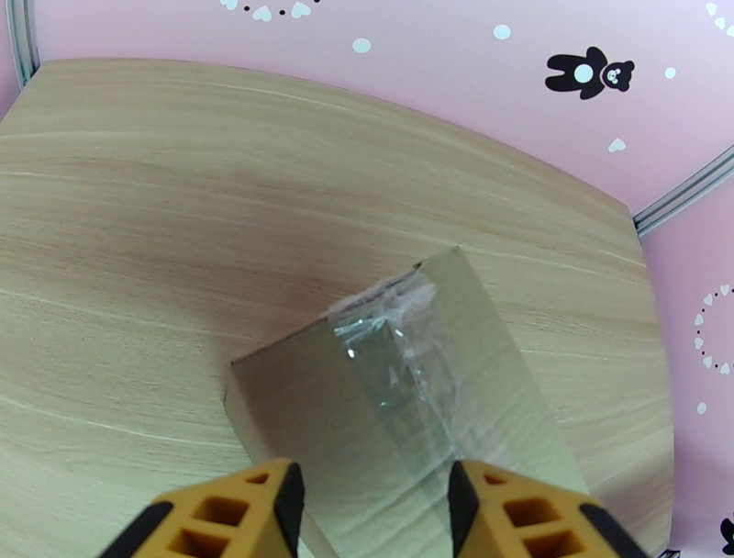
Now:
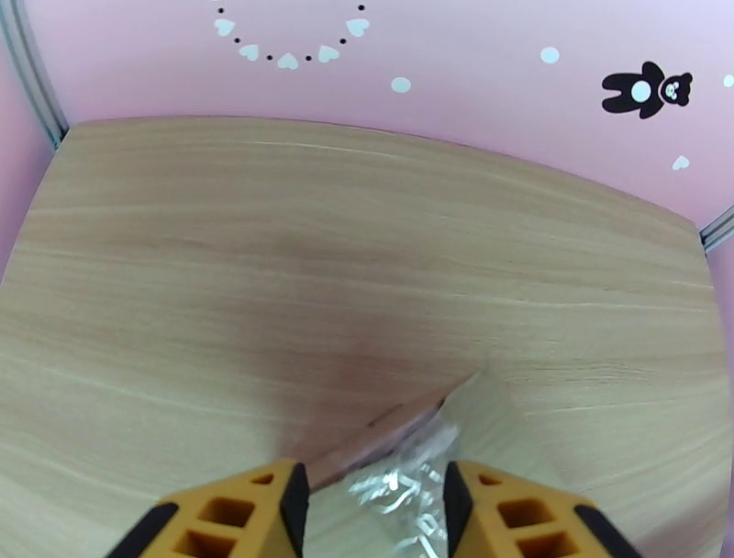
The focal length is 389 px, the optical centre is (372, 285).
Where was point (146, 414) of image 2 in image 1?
[90, 329]
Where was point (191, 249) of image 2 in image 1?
[150, 171]
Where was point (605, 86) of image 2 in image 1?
[549, 65]
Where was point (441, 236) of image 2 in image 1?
[387, 179]
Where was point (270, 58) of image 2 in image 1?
[247, 9]
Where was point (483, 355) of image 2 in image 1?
hidden
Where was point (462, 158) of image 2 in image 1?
[409, 118]
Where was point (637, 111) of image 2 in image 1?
[578, 91]
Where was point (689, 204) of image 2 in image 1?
[623, 187]
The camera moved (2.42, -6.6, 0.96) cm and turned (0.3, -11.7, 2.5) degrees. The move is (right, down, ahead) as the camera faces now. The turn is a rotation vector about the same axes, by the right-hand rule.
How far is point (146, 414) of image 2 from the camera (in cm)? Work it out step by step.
Same point in image 1: (90, 329)
Lens distortion: too large to triangulate
Estimated depth ≈ 27.8 cm
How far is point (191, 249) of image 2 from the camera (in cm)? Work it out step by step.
Same point in image 1: (150, 171)
Lens distortion: too large to triangulate
Estimated depth ≈ 34.6 cm
